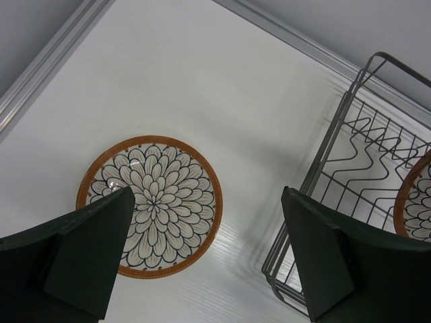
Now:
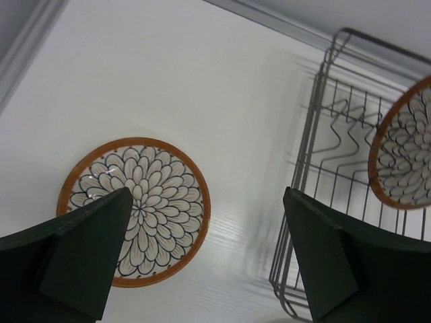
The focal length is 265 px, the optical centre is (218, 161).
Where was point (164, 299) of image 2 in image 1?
[165, 294]
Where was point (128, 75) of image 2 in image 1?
[161, 76]
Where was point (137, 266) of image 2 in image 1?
[144, 259]
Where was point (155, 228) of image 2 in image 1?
[166, 225]
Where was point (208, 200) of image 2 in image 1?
[220, 205]
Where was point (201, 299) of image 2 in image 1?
[200, 299]
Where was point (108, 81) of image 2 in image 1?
[140, 78]
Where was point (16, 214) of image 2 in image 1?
[40, 192]
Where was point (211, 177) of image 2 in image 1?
[226, 183]
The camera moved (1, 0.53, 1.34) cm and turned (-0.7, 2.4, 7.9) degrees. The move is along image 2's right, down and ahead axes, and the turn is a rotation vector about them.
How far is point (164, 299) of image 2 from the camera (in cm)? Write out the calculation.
In image 1: (165, 294)
Lens distortion: small
Without the rotation = (165, 294) rotated by (0.7, -2.4, -7.9) degrees = (172, 298)
Parallax in x = 172 - 164 = 8 px, too small to triangulate
Estimated depth ~ 37.3 cm
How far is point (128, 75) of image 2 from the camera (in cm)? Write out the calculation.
In image 1: (161, 76)
Lens distortion: small
Without the rotation = (161, 76) rotated by (0.7, -2.4, -7.9) degrees = (137, 81)
Parallax in x = 137 - 128 = 9 px, too small to triangulate
Estimated depth ~ 43.5 cm
